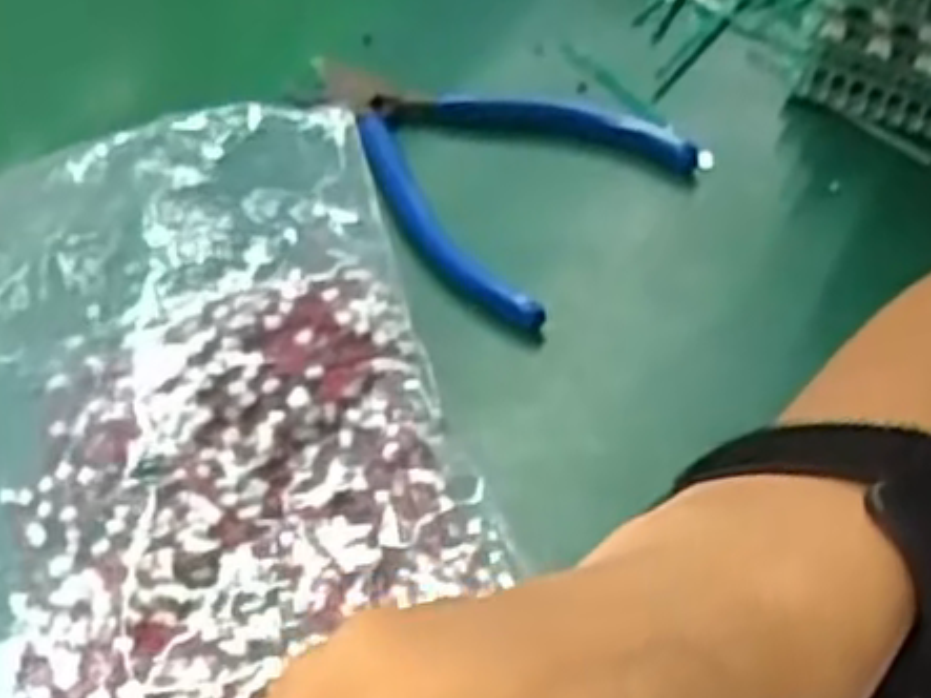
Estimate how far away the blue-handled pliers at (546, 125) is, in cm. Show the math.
Edges: (323, 91), (544, 310)
True size across the view: about 11.1 cm
Apparent size = sqrt((544 - 323)^2 + (310 - 91)^2) = 311 px
Focal length: about 1360 px
Depth = focal length * true size / apparent size = 1360 * 11.1 / 311 = 48.5 cm
